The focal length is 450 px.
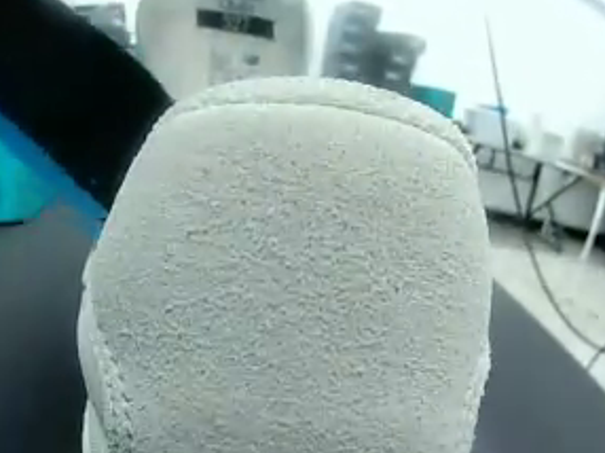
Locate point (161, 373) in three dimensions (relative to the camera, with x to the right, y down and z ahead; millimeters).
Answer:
(-20, 20, 58)

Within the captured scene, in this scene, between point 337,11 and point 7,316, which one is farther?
point 337,11

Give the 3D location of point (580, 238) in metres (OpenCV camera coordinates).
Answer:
(2.697, -0.041, 3.754)

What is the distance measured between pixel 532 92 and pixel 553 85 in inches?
10.15

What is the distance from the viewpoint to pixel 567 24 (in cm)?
313.7

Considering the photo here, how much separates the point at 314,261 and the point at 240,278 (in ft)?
0.035

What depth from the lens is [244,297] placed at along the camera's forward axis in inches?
2.38

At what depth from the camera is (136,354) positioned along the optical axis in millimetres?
58

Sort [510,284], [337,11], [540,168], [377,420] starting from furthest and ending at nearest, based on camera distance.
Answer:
1. [540,168]
2. [337,11]
3. [510,284]
4. [377,420]

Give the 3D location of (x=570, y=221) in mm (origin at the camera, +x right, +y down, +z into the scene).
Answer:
(2523, -187, 3706)

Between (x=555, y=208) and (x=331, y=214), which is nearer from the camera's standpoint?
(x=331, y=214)

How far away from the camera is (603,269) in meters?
3.144

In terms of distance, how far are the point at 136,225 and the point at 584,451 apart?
0.711 feet

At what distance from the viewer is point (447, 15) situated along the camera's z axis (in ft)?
9.791

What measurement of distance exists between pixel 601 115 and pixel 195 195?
4.518m

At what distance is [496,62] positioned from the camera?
10.343 feet

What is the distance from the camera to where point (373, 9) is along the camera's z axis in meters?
2.563

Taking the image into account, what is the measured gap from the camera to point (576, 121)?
339.8 cm

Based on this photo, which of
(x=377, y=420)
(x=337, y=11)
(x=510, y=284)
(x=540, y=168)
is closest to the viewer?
(x=377, y=420)

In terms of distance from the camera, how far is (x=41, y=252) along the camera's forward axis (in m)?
0.287

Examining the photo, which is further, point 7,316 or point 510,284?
point 510,284

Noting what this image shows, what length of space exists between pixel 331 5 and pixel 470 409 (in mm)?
3173

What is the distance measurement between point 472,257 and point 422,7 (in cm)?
342.3
